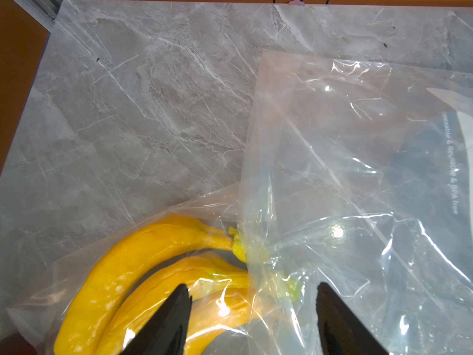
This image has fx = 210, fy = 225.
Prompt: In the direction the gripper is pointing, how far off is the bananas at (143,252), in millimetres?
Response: 55mm

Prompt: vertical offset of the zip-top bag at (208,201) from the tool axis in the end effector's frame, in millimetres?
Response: 33mm down

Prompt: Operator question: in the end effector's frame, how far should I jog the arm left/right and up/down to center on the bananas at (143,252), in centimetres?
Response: 8.5cm left, 3.2cm down

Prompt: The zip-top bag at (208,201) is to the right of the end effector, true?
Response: no

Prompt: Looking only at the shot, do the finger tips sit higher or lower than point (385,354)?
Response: higher

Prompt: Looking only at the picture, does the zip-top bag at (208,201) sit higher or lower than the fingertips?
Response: higher

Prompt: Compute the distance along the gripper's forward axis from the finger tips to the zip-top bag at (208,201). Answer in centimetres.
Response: 12.3cm

